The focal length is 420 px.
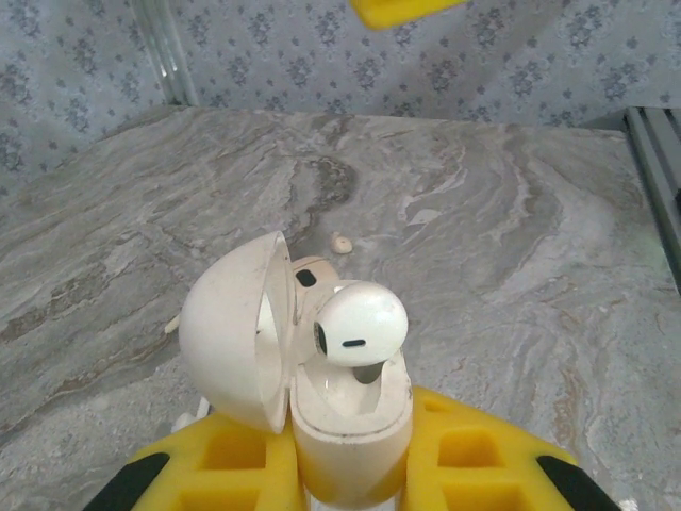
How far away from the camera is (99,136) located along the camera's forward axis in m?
0.633

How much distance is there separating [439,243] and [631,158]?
10.60 inches

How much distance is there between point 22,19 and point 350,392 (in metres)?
0.674

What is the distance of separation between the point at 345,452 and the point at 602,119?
24.38 inches

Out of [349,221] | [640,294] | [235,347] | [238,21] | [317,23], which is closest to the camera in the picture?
[235,347]

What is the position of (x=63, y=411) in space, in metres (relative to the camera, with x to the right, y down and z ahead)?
(-0.184, 0.104, 0.276)

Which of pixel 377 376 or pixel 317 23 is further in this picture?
pixel 317 23

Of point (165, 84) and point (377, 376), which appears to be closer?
point (377, 376)

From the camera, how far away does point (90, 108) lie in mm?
615

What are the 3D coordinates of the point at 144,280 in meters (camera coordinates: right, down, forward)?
(-0.172, 0.022, 0.368)

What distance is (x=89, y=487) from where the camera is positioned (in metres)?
0.237

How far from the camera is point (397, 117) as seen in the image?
58.4cm

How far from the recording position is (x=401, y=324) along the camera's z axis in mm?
67

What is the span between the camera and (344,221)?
41.1 cm

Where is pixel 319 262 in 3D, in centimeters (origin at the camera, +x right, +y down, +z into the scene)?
(-1.5, 0.5, 33.7)

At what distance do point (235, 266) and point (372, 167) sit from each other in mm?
435

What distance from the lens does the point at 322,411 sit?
6.3cm

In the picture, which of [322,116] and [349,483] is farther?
[322,116]

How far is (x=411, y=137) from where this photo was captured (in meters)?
0.534

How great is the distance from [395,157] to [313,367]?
45.8 cm

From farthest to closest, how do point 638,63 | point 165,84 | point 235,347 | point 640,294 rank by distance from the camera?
point 165,84
point 638,63
point 640,294
point 235,347

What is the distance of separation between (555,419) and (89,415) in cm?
29.3

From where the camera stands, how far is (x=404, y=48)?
56.7 cm
